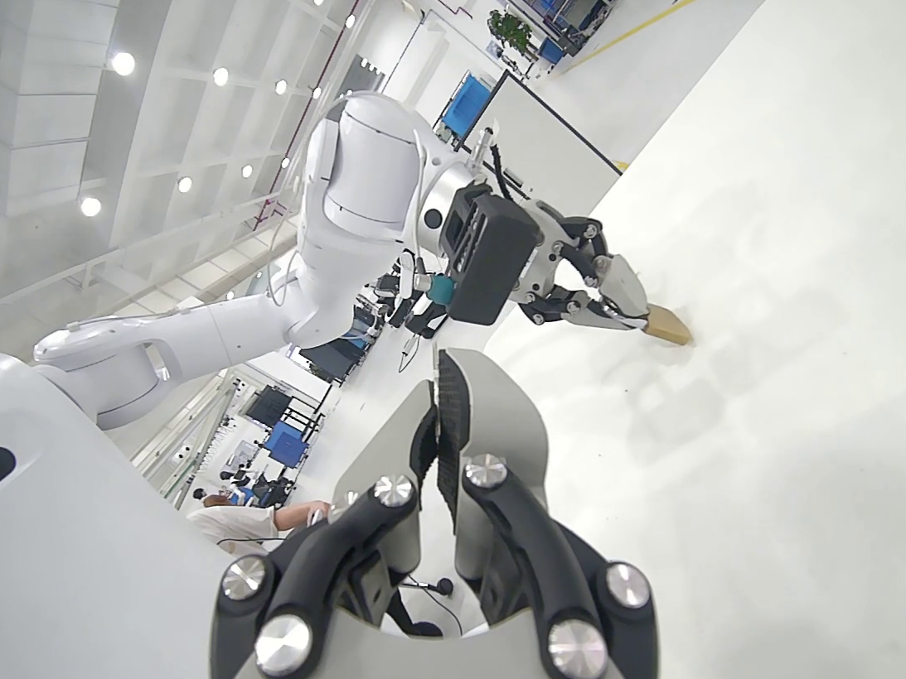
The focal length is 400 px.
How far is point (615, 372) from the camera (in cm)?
35.2
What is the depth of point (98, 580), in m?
0.285
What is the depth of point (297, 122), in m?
6.140
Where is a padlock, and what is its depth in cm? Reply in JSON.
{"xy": [669, 325], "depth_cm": 29.3}
